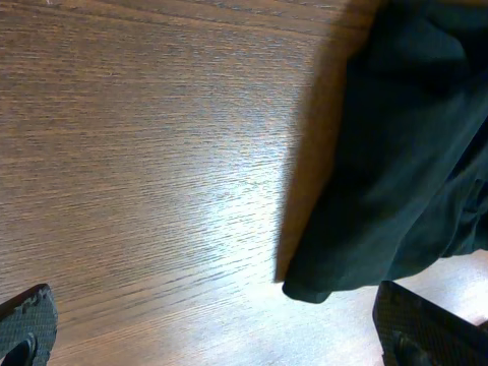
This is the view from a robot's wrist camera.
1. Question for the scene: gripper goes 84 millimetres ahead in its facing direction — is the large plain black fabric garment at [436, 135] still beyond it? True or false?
True.
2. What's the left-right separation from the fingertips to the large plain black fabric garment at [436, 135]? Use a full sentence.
Lining my fingers up with the large plain black fabric garment at [436, 135] takes a sideways move of 136 millimetres right.
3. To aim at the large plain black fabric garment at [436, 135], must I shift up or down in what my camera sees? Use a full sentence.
To point straight at the large plain black fabric garment at [436, 135], the robot's hand shifts in its camera picture up.
